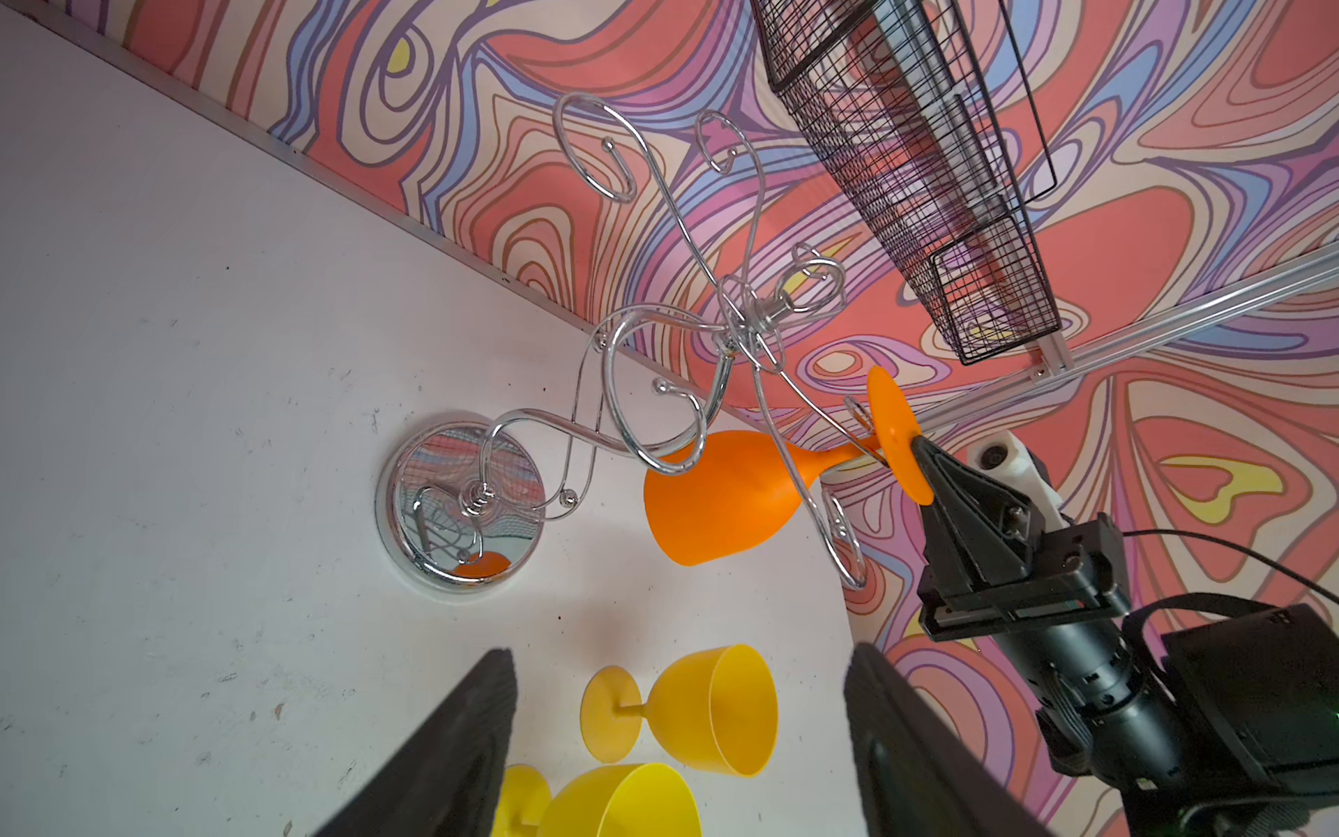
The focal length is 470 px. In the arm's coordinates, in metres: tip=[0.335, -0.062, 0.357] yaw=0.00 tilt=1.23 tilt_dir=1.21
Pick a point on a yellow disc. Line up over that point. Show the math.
Yellow disc: pixel (611, 727)
Going straight down, the gripper lands at: (278, 744)
Gap right in the picture ≈ 0.259 m
Gap up in the picture ≈ 0.015 m
Picture right, in the arm's axes = (cos(yaw), sin(yaw)) = (cos(0.00), sin(0.00)) = (1.000, 0.000)
Picture up, in the arm's axes = (-sin(yaw), cos(yaw)) = (0.000, 1.000)
Move = gap right × picture right + gap up × picture up = 0.259 × (1.000, 0.000) + 0.015 × (0.000, 1.000) = (0.259, 0.015) m
New position = tip + move = (0.335, -0.062) + (0.259, 0.015) = (0.594, -0.047) m
Length of the move = √(0.259² + 0.015²) = 0.259 m
Lined up before the move (within 0.02 m)? 0.259 ≥ 0.02, so no
